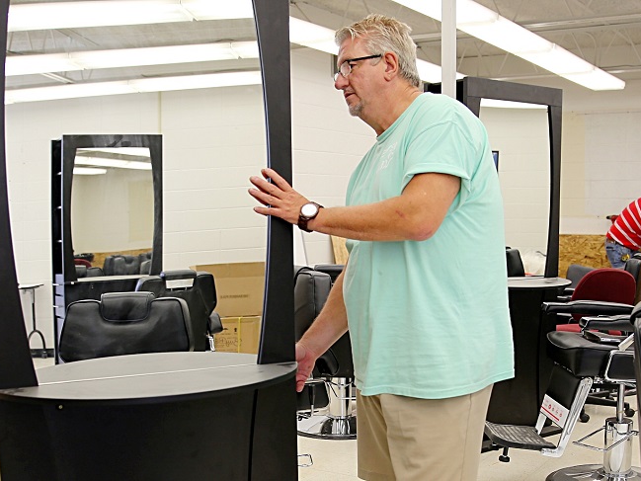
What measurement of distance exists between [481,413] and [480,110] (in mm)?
2285

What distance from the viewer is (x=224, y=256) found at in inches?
75.9

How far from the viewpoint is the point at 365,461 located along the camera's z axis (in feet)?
6.69

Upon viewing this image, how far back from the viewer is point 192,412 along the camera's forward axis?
1623mm

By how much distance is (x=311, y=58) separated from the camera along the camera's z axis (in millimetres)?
8340

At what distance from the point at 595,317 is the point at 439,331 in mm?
2188

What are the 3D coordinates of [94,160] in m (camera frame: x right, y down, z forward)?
(-0.51, -0.18, 1.86)

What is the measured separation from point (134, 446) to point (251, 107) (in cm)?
78

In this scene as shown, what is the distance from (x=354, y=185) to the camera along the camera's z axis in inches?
81.8

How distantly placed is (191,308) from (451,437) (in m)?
0.68

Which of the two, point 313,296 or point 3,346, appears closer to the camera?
point 3,346

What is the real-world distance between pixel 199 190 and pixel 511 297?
2352 mm

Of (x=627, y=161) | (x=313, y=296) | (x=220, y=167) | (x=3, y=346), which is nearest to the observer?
(x=3, y=346)

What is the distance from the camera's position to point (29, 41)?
170cm

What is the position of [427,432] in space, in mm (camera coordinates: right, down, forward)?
(238, 428, 1800)

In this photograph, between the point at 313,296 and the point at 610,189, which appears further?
the point at 610,189

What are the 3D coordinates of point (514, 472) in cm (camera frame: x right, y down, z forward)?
(93, 112, 386)

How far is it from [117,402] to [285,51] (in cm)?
84

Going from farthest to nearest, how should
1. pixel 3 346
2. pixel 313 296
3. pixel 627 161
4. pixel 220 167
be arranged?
pixel 627 161 > pixel 313 296 > pixel 220 167 > pixel 3 346

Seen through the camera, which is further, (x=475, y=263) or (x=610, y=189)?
(x=610, y=189)

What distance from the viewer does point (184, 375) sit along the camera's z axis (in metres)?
1.75

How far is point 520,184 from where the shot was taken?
4.26 m

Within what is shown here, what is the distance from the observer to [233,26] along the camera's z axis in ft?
6.03
